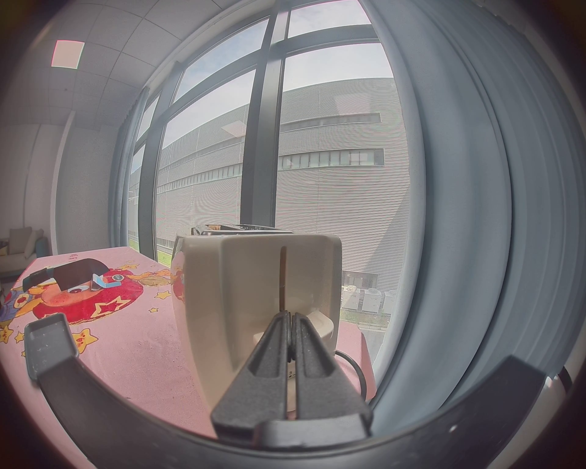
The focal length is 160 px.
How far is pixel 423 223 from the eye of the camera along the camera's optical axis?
0.297 metres

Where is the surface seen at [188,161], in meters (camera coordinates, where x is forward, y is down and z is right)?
(0.953, -0.511, -0.756)

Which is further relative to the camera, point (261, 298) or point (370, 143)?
point (370, 143)

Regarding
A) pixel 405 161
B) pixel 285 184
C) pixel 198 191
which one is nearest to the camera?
pixel 405 161

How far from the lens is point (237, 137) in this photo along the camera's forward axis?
74.7 cm

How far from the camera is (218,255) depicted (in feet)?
0.228

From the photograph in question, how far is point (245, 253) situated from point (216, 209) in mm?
878

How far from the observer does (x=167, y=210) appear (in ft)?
3.653

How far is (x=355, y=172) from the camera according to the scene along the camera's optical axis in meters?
0.522

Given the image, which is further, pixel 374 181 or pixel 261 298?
pixel 374 181

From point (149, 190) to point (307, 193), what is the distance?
1588mm

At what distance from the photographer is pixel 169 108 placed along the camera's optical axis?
3.432 feet

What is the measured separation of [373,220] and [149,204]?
1825 mm

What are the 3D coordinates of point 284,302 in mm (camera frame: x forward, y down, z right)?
(93, 43, -6)

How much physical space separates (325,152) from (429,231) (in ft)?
1.476

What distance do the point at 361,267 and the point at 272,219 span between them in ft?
1.317

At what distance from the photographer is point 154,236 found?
4.108 ft

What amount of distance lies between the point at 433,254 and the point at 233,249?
39.2cm

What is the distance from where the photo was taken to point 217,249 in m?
0.069

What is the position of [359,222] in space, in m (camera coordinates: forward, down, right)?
(0.532, -0.038, 0.228)

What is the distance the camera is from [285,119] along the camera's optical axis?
0.620 metres

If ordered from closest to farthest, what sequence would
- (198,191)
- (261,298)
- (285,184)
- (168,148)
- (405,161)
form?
(261,298) < (405,161) < (285,184) < (198,191) < (168,148)

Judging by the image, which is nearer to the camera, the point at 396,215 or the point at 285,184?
the point at 396,215
